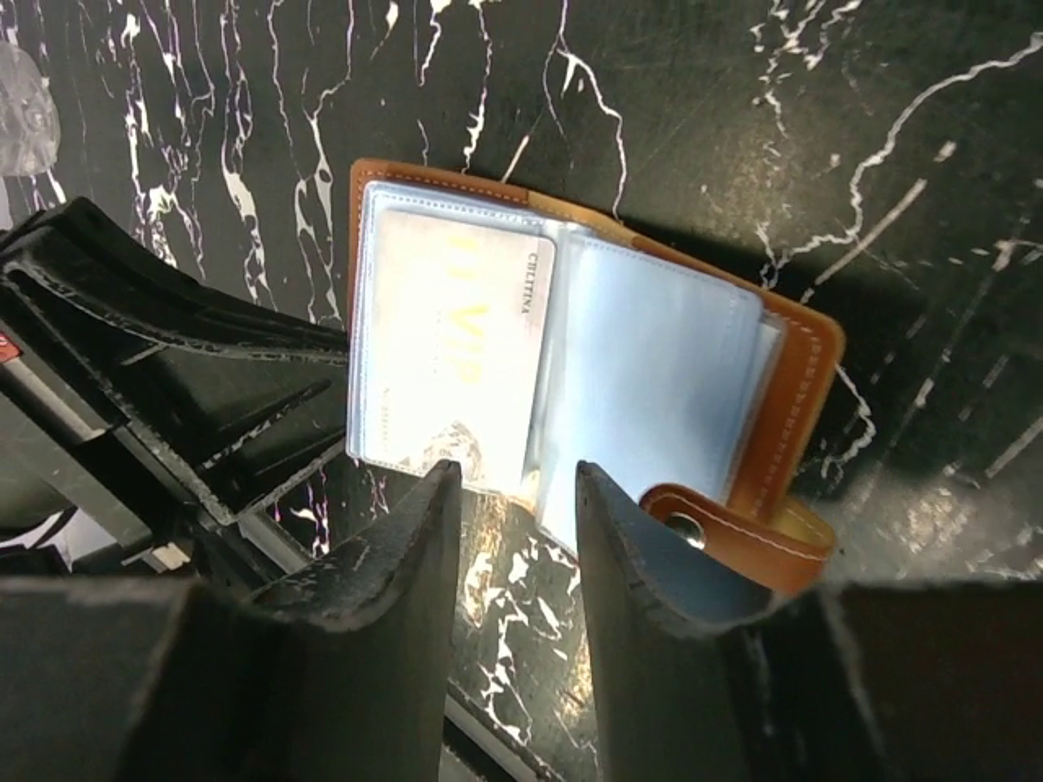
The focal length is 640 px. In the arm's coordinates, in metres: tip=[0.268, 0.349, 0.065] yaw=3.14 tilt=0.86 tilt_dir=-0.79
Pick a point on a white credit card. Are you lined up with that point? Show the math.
White credit card: pixel (458, 313)
Spot straight below the gripper: (599, 440)
Gap right in the image: about -0.047 m
Gap up in the image: about 0.030 m
Image right, in the arm's axes = (cos(yaw), sin(yaw)) = (cos(3.14), sin(3.14)) = (-1.000, 0.002)
Image up, in the arm's axes = (-sin(yaw), cos(yaw)) = (-0.002, -1.000)
Move = gap right * image right + gap up * image up = -0.047 * (-1.000, 0.002) + 0.030 * (-0.002, -1.000) = (0.047, -0.030) m
Goal = tip + move = (0.268, 0.349) + (0.047, -0.030) = (0.315, 0.319) m
Distance to move = sqrt(0.047^2 + (-0.030)^2) = 0.056 m
Lined up (within 0.02 m)? 0.056 >= 0.02, so no
